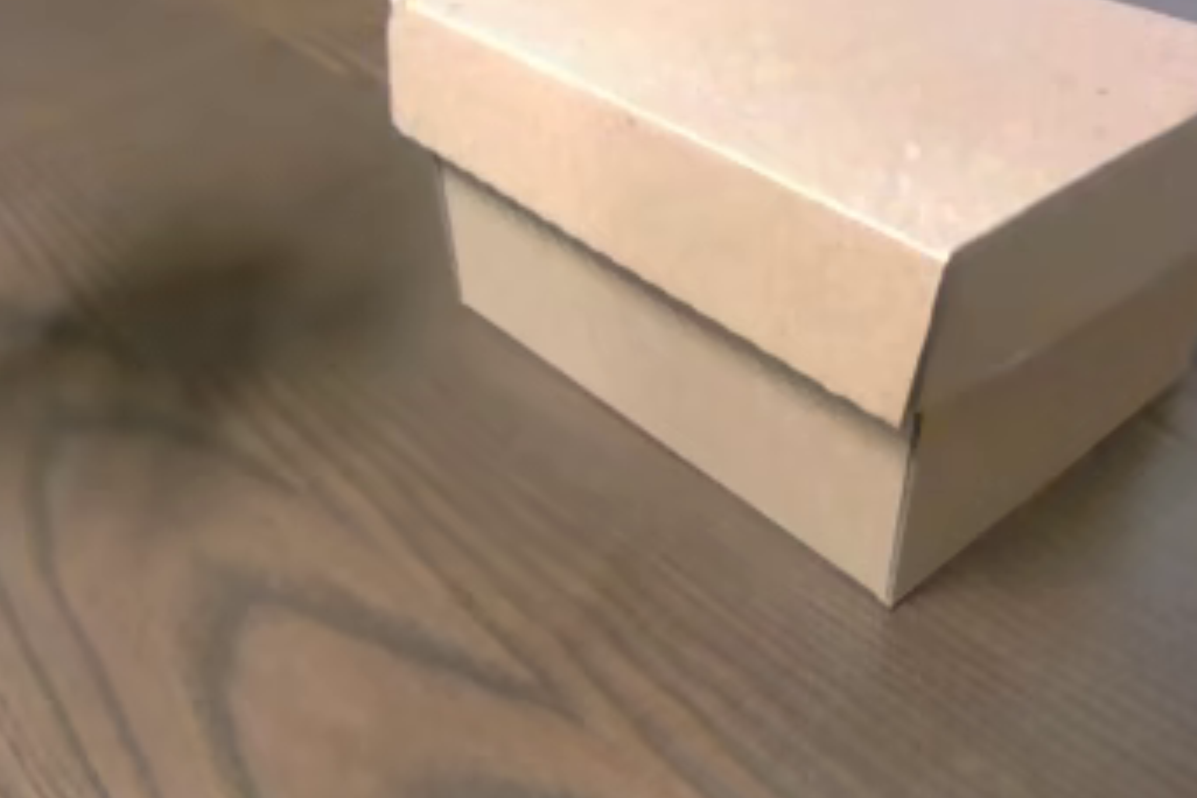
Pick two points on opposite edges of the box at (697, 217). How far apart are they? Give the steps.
Physical span ≈ 22.8 cm
Edges: (423, 142), (1189, 352)
Apparent span = √((1189 - 423)² + (352 - 142)²) = 794 px
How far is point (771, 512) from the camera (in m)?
0.31
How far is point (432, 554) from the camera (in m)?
0.32
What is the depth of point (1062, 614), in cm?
28.2
